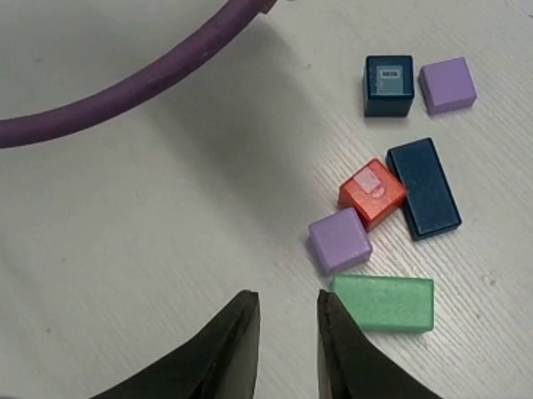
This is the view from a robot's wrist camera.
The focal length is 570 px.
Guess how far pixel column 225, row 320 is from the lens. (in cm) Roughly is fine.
12
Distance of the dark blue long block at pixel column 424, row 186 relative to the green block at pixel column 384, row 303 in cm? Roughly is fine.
8
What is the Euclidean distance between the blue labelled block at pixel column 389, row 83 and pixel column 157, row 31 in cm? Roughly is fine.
17
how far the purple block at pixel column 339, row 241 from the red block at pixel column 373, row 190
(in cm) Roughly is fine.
4
